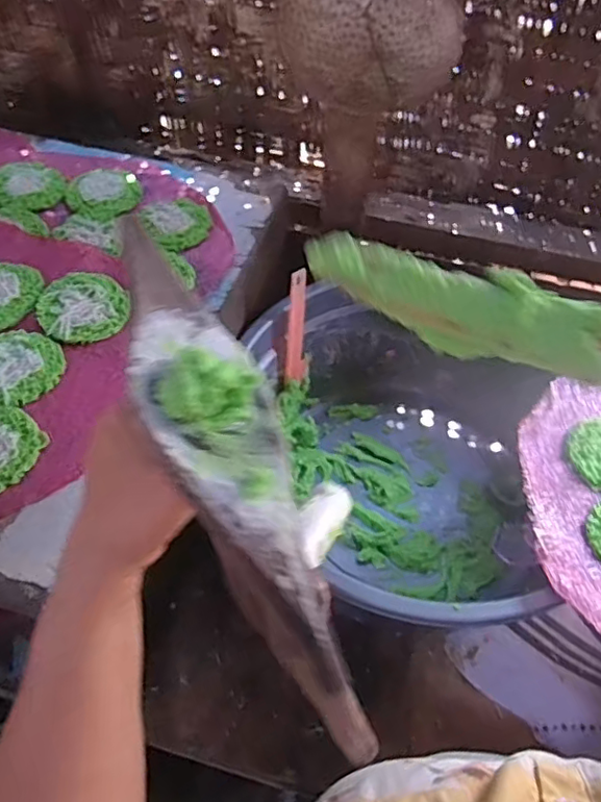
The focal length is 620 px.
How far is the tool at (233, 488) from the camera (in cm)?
27.0
